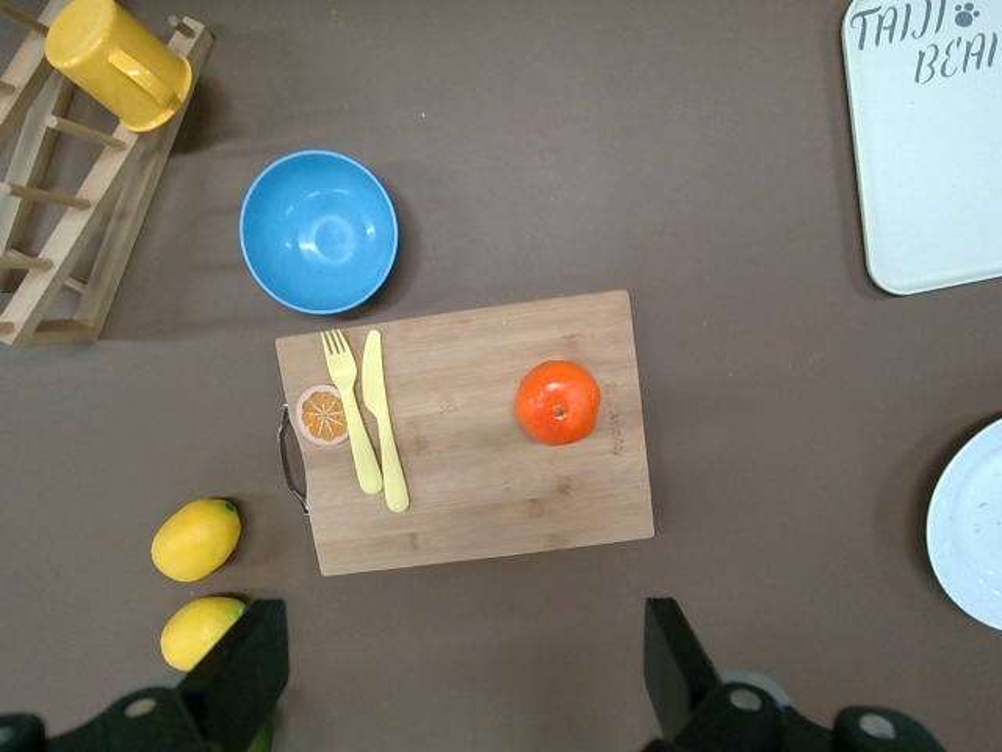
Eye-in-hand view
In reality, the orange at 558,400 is 3 inches wide.
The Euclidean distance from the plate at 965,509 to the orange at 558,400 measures 16 inches.
